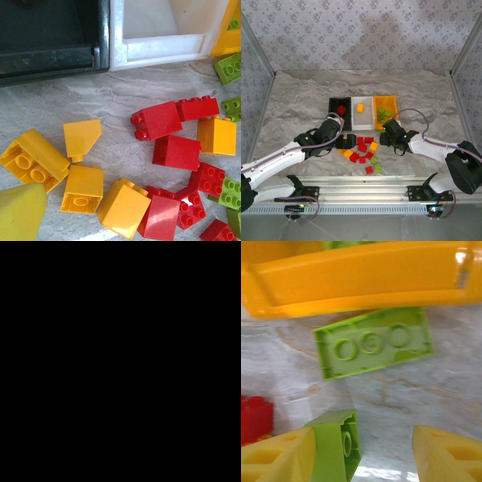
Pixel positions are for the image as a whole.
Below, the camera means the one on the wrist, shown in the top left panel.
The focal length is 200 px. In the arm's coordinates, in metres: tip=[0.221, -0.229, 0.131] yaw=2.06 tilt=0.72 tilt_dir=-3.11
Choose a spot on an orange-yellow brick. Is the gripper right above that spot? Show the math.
Orange-yellow brick: pixel (123, 208)
Spot straight below the gripper: (105, 176)
Offset right in the image ≈ 0.015 m
Offset up in the image ≈ -0.027 m
Image right, in the arm's axes = (cos(yaw), sin(yaw)) = (cos(2.06), sin(2.06)) = (-0.470, 0.883)
Image up, in the arm's axes = (-sin(yaw), cos(yaw)) = (-0.883, -0.470)
Move = offset right × image right + offset up × image up = 0.015 × (-0.470, 0.883) + (-0.027) × (-0.883, -0.470) = (0.017, 0.026) m
Target = tip + move = (0.221, -0.229) + (0.017, 0.026) = (0.238, -0.203) m
Length of the move = √(0.017² + 0.026²) = 0.031 m
Lined up (within 0.02 m)? 0.031 ≥ 0.02, so no
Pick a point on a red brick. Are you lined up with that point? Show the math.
Red brick: pixel (161, 216)
Spot straight below the gripper: (105, 176)
Offset right in the image ≈ 0.052 m
Offset up in the image ≈ -0.037 m
Image right, in the arm's axes = (cos(yaw), sin(yaw)) = (cos(2.06), sin(2.06)) = (-0.470, 0.883)
Image up, in the arm's axes = (-sin(yaw), cos(yaw)) = (-0.883, -0.470)
Move = offset right × image right + offset up × image up = 0.052 × (-0.470, 0.883) + (-0.037) × (-0.883, -0.470) = (0.008, 0.063) m
Target = tip + move = (0.221, -0.229) + (0.008, 0.063) = (0.229, -0.166) m
Length of the move = √(0.008² + 0.063²) = 0.064 m
Lined up (within 0.02 m)? 0.064 ≥ 0.02, so no
